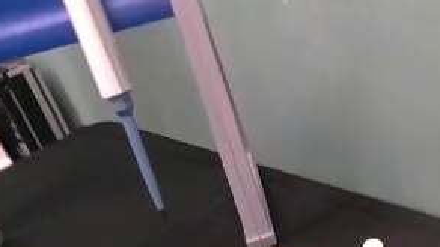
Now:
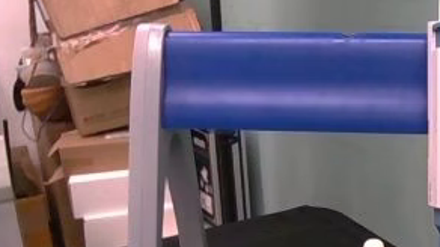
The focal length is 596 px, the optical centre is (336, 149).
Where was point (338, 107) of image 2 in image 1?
out of view
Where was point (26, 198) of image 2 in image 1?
out of view
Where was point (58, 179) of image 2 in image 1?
out of view
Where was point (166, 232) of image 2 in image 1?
out of view
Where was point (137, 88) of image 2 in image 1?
out of view
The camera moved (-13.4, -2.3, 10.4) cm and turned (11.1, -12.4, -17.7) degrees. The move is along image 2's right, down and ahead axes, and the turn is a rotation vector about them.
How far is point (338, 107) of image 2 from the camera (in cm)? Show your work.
Same point in image 1: out of view, so can't triangulate
Estimated depth ≈ 40.4 cm
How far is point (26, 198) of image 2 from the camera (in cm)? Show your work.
Same point in image 1: out of view, so can't triangulate
Estimated depth ≈ 198.6 cm
